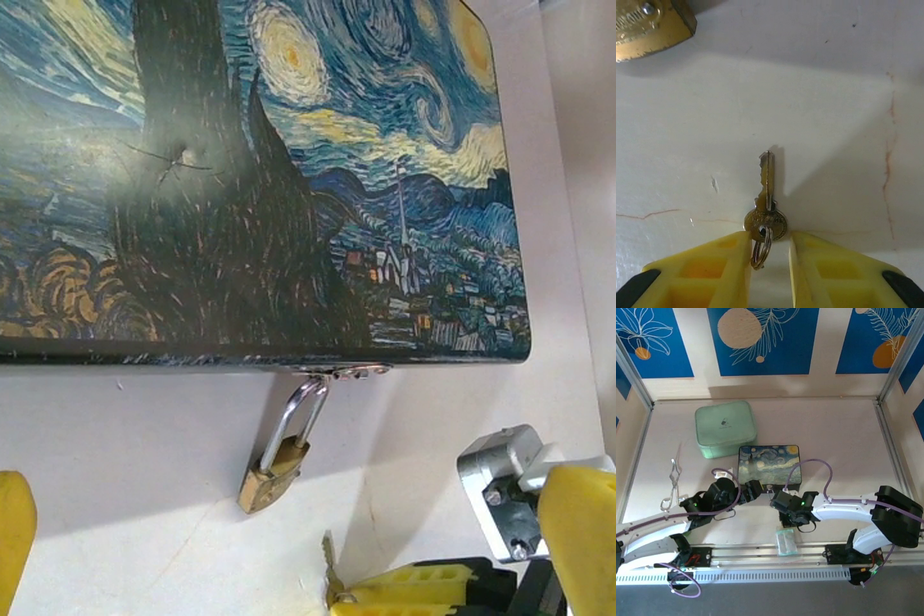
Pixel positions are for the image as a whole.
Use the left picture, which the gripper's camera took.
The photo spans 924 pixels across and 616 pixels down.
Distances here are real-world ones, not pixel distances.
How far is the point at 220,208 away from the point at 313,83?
6.0 centimetres

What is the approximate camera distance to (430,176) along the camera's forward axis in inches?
7.75

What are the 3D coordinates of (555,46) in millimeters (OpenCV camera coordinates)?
(349, -370, 730)

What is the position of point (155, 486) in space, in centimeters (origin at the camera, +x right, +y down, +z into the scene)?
(-5.7, 6.7, 18.6)

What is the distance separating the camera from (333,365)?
142mm

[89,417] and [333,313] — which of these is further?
[89,417]

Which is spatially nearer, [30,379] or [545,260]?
[30,379]

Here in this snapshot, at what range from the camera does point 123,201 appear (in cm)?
9.9

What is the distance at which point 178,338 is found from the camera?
10.4cm

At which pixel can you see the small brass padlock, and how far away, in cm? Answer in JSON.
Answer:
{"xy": [274, 477], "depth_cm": 19.6}

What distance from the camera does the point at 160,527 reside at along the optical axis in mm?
184

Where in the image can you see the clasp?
(361, 374)

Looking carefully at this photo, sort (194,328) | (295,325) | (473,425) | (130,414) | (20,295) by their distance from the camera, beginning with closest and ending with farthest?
1. (20,295)
2. (194,328)
3. (295,325)
4. (130,414)
5. (473,425)

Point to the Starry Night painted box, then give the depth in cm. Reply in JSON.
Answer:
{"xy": [226, 180], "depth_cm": 12.1}

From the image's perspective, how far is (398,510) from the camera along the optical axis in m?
0.292

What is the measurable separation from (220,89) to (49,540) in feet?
0.481

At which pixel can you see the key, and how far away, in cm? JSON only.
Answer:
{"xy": [332, 570], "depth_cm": 24.5}

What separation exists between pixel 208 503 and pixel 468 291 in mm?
135

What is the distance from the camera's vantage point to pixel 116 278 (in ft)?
0.314

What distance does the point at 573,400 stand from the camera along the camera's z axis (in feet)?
1.756

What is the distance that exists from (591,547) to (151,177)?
105mm
